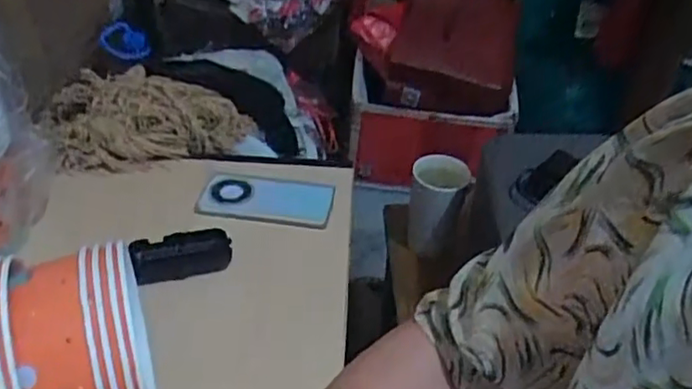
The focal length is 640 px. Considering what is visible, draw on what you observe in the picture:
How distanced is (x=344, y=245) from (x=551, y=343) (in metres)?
0.44

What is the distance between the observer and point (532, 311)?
0.37 meters

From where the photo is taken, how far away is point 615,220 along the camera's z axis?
12.89 inches

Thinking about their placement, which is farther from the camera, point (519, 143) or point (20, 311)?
point (519, 143)

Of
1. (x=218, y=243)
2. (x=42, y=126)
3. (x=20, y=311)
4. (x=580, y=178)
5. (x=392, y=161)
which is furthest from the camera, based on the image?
(x=392, y=161)

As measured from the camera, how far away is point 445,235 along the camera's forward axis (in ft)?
3.32

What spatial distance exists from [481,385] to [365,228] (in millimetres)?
1091

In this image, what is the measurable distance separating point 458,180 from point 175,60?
69.2cm

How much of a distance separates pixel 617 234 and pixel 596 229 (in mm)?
12

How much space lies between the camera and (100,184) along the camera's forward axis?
2.760ft

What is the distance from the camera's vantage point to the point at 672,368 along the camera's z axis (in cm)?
28.3

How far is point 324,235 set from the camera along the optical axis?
790mm

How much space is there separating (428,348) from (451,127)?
105.0 centimetres

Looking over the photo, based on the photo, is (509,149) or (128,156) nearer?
(128,156)

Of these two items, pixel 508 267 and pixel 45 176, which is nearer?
pixel 508 267

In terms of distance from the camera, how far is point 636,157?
311mm

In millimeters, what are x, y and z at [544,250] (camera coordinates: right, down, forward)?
(116, 32, 375)

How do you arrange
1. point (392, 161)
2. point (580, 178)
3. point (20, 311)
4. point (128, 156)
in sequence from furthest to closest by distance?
point (392, 161) > point (128, 156) > point (20, 311) > point (580, 178)

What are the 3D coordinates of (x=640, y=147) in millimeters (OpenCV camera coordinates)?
(142, -23, 311)

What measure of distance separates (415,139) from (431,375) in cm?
108.2

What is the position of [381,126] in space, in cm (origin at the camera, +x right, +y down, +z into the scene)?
(8.0, -15.3, 144.0)

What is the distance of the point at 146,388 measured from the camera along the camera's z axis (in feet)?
1.69

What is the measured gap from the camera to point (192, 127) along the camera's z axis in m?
0.89
